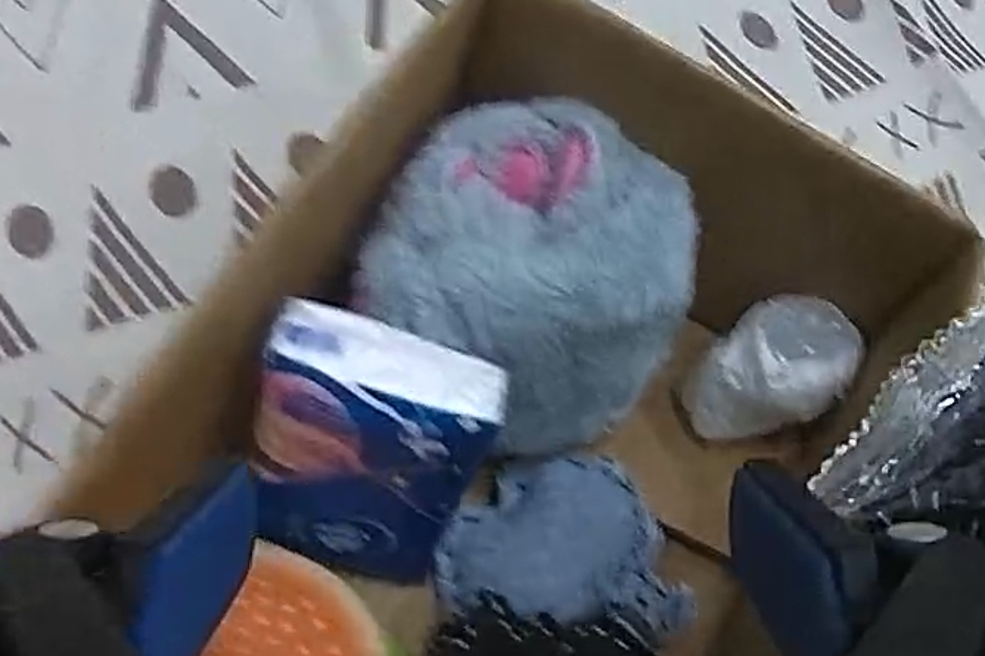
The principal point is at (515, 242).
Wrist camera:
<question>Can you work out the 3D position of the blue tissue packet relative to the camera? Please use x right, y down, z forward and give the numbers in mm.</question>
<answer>[-26, 45, 226]</answer>
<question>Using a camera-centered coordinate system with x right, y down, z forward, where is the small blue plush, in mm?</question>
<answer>[14, 82, 268]</answer>
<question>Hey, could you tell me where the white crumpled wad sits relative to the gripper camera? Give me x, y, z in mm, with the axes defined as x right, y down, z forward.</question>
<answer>[73, 39, 283]</answer>
